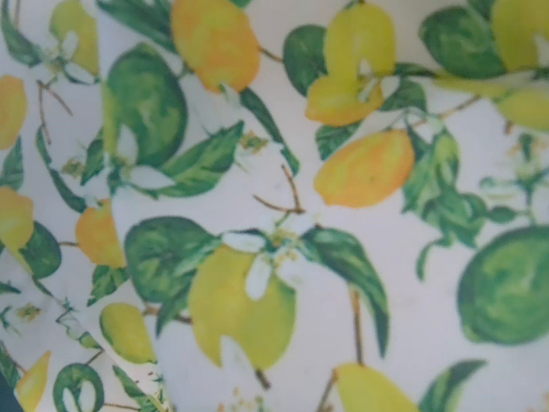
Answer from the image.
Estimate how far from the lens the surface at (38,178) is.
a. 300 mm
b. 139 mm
b
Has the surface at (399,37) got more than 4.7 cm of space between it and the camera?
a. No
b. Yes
b
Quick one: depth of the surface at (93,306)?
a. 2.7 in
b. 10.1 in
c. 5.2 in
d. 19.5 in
c
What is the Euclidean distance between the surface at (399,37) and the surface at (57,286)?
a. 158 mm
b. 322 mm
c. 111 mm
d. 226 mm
a
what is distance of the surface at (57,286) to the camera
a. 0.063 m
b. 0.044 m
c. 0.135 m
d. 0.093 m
c
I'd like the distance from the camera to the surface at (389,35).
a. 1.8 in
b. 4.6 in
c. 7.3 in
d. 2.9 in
b
